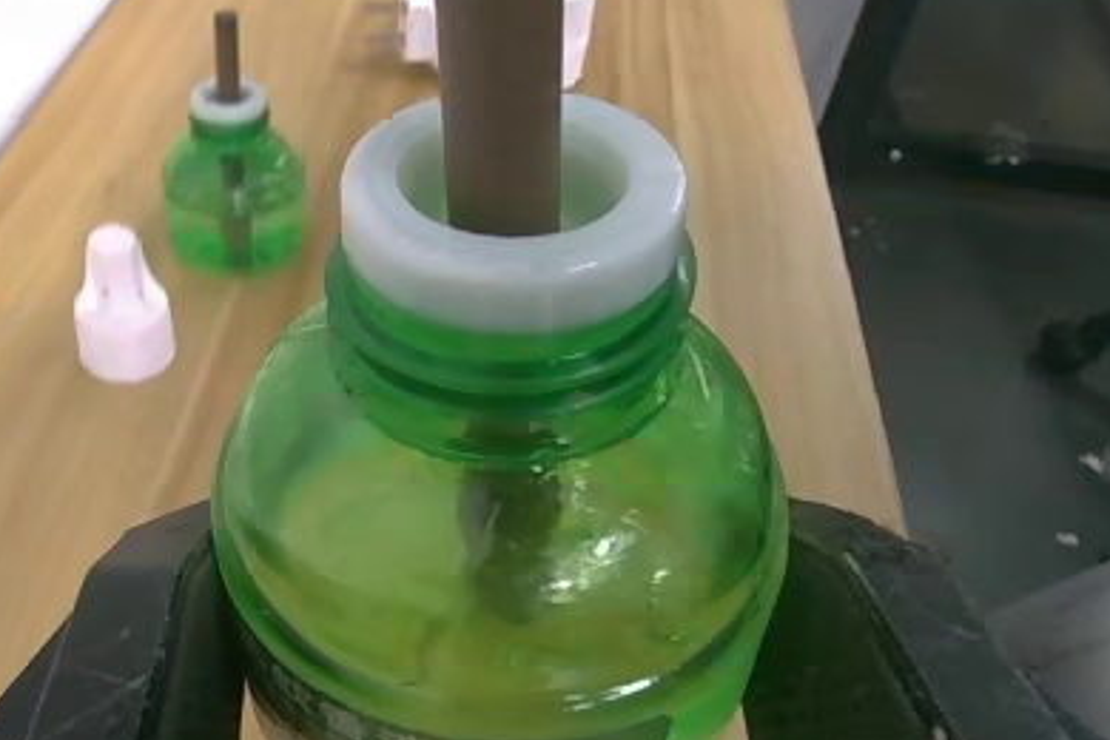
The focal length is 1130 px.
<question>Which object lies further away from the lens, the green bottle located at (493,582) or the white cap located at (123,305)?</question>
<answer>The white cap sits farther back.</answer>
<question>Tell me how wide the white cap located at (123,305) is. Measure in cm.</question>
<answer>I'd put it at 2.5 cm.</answer>
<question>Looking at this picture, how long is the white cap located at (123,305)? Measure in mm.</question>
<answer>My estimate is 44 mm.</answer>
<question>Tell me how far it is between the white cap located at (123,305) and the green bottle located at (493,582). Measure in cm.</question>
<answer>Close to 25.1 cm.</answer>
